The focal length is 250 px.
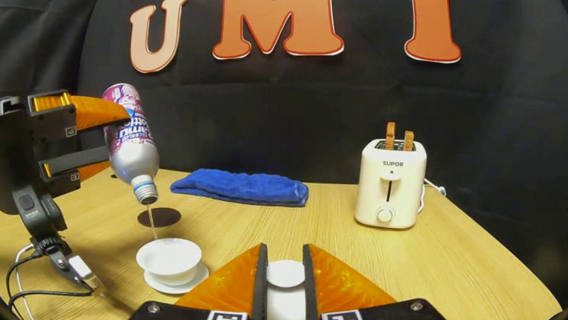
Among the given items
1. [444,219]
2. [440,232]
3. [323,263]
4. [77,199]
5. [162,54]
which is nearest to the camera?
[323,263]

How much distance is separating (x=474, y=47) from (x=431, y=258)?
515 millimetres

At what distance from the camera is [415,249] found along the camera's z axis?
33.2 centimetres

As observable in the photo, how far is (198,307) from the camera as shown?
84 millimetres

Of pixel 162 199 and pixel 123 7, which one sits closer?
pixel 162 199

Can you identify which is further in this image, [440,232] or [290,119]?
[290,119]

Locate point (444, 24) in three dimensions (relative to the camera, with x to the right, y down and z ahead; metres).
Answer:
(0.378, -0.342, 0.392)

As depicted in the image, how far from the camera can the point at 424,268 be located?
27.9cm

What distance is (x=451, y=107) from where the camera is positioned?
0.47 metres

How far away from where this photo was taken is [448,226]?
37.2 centimetres

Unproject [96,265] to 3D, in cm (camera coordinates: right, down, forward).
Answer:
(-29.5, 20.1, 26.7)

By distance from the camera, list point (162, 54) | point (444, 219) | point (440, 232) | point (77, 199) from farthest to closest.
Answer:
point (162, 54) > point (77, 199) > point (444, 219) > point (440, 232)

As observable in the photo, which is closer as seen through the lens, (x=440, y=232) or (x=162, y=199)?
(x=440, y=232)

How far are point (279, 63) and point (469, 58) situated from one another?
48.6 cm

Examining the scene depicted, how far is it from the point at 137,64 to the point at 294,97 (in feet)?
2.04

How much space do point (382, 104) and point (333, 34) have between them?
230mm

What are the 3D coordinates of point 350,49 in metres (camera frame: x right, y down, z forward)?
(0.162, -0.297, 0.516)

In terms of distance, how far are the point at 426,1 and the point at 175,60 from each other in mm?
754

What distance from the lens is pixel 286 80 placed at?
23.59 inches

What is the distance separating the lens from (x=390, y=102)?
1.751ft

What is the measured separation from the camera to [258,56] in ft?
1.97

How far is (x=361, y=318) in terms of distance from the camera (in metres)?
0.07

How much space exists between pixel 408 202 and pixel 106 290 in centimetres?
49.2
